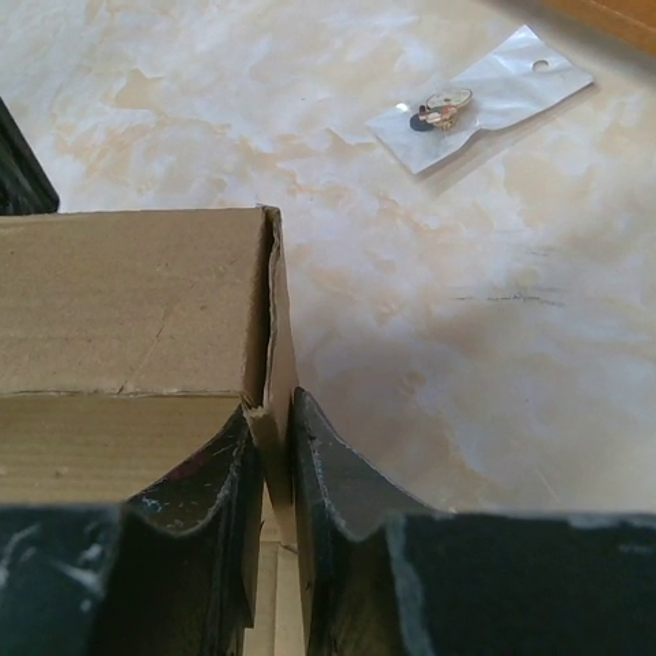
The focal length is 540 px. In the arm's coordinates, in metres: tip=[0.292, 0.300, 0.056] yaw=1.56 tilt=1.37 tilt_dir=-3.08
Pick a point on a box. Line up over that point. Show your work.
Box: at (49, 358)
Going straight down, the gripper lands at: (280, 405)
Gap right in the image: about -0.023 m
Gap up in the image: about -0.010 m (measured parallel to the ground, though from here the point appears above the landing spot)
Image right, in the arm's axes = (cos(yaw), sin(yaw)) = (cos(1.56), sin(1.56)) = (0.011, 1.000)
Image up, in the arm's axes = (-sin(yaw), cos(yaw)) = (-1.000, 0.011)
Move = gap right * image right + gap up * image up = -0.023 * (0.011, 1.000) + (-0.010) * (-1.000, 0.011) = (0.010, -0.023) m
Goal = tip + move = (0.292, 0.300) + (0.010, -0.023) = (0.302, 0.277) m
Distance to move = sqrt(0.010^2 + (-0.023)^2) = 0.025 m
Lined up to begin with (within 0.02 m)? 0.025 >= 0.02, so no
